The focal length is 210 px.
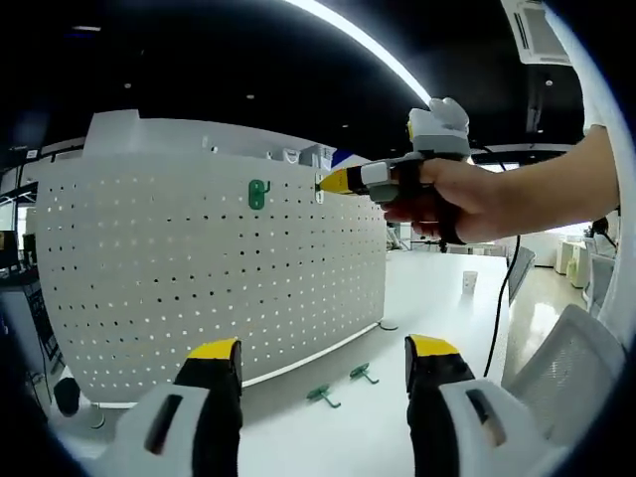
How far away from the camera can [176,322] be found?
0.220 m

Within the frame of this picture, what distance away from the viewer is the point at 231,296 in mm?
274

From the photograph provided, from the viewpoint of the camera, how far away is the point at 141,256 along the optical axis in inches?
7.48

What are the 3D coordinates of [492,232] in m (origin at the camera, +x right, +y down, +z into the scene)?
(0.159, -0.010, 0.147)

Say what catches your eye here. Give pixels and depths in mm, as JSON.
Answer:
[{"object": "table", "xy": [437, 308], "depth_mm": 579}, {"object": "white pegboard", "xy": [209, 268], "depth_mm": 253}]

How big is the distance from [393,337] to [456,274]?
0.767 m

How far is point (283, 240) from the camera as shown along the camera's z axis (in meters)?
0.329

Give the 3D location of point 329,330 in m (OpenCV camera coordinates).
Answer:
(0.017, 0.181, 0.408)

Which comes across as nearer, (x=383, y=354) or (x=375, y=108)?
(x=383, y=354)

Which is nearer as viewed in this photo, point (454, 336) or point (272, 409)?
point (272, 409)

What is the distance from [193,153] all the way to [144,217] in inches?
4.14

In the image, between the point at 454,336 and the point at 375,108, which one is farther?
the point at 375,108

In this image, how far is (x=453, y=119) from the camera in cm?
16.1

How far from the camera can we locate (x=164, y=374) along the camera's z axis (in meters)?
0.196

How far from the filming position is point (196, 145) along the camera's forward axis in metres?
2.148

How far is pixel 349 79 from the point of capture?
1.980 m

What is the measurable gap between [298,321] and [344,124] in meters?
3.389

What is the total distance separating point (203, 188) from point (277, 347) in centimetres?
28.0
